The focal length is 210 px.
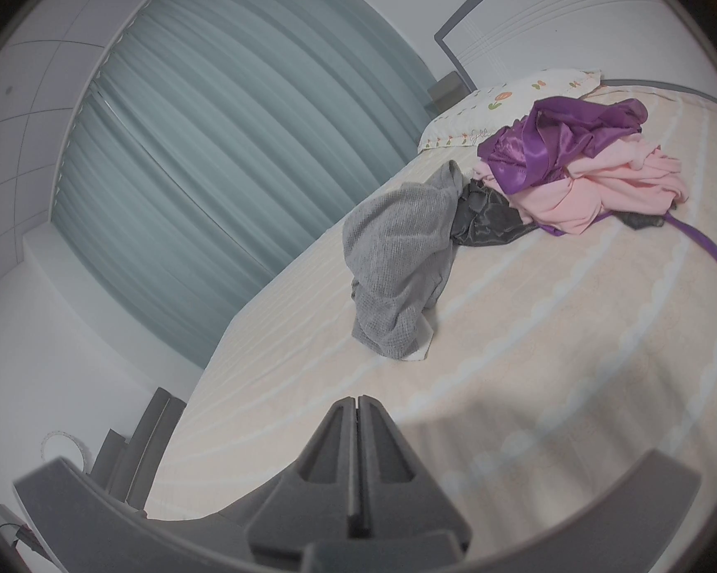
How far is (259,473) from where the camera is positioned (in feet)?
0.732

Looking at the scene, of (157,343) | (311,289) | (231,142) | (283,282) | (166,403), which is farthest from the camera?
(157,343)

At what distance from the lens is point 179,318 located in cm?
164.3

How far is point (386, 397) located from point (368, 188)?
4.322 feet

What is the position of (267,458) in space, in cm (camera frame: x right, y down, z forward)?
(-12.8, 24.4, 23.8)

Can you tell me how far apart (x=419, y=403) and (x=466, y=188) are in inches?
11.59

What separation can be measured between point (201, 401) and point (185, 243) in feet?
4.157

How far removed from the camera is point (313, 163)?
1.191 m

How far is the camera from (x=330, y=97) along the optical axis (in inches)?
39.44

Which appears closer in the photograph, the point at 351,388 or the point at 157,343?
the point at 351,388

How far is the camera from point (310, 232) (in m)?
1.397

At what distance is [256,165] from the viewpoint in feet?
3.779

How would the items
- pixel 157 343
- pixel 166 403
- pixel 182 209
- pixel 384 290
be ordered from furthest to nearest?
pixel 157 343
pixel 166 403
pixel 182 209
pixel 384 290

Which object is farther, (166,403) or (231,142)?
(166,403)

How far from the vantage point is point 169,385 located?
5.306ft

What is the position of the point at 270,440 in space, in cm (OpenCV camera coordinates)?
(-12.9, 23.0, 26.1)

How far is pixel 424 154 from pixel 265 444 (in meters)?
1.106

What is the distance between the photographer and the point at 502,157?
0.213m

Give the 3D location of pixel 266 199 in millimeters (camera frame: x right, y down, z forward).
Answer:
(-589, -568, 1262)

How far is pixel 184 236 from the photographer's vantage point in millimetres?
1300

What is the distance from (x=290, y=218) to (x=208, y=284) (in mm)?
904

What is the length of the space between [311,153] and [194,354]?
2.263 metres

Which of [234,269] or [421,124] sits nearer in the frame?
[421,124]
